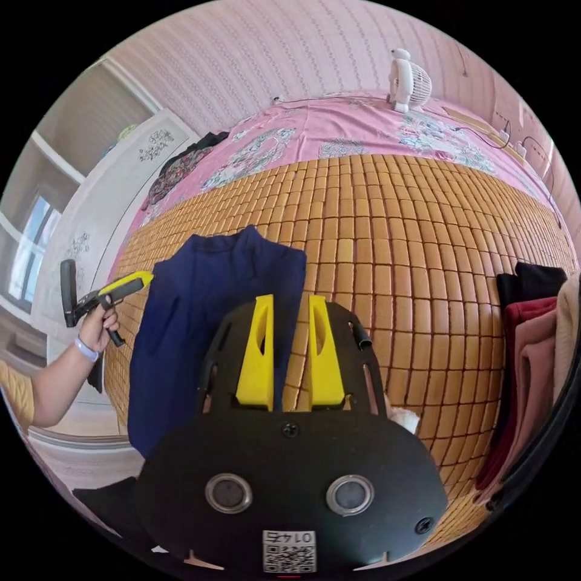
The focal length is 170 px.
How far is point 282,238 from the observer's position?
25.5cm

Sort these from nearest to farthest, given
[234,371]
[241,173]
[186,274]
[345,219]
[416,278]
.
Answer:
1. [234,371]
2. [416,278]
3. [345,219]
4. [186,274]
5. [241,173]

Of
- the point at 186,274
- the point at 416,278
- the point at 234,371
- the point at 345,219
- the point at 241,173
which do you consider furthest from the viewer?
the point at 241,173

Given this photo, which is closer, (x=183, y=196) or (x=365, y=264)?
(x=365, y=264)

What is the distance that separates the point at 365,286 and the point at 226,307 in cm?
19.8

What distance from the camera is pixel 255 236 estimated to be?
25.7cm

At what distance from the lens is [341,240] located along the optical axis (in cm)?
21.7

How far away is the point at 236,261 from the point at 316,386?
239 millimetres

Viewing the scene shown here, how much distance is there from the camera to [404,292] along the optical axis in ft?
0.552

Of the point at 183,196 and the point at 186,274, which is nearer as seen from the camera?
the point at 186,274

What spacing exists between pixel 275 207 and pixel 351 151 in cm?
23.3

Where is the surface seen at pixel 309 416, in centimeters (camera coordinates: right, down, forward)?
(0.6, 3.9, 4.8)

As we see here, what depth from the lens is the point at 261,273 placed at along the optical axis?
9.28 inches

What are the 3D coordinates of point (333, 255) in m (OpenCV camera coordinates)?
(0.056, -0.053, 0.213)

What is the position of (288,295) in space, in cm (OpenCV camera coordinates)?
(-0.3, -0.2, 21.0)

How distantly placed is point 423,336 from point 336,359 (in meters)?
0.144

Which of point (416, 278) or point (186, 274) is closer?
point (416, 278)

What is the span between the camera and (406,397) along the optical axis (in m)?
0.133

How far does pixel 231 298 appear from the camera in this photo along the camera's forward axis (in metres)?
0.248

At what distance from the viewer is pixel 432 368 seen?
0.132 metres

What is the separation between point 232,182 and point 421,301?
0.515m

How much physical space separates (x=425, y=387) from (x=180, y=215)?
0.699 meters

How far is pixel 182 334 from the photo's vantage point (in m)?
0.263
